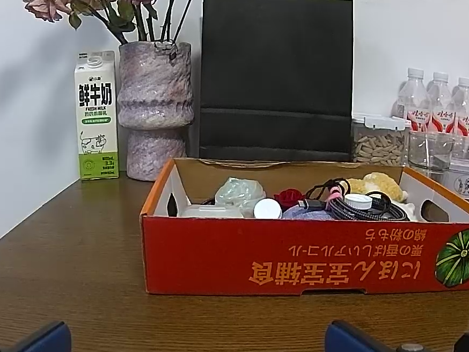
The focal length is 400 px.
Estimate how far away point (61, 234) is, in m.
0.472
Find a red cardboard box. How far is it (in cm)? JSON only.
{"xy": [310, 261], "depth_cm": 31.9}
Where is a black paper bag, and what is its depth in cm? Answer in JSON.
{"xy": [276, 78], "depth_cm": 62.0}
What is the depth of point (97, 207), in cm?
56.6
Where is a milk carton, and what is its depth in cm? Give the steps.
Location: (96, 116)
Edge pixels: (76, 116), (116, 115)
Size in pixels = √((116 − 76)² + (116 − 115)²) = 40 px
Actual size ≈ 7.1 cm
Distance from the camera = focal length × actual size / size in pixels = 400 × 7.1 / 40 = 71.0 cm
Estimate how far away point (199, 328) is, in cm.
29.6
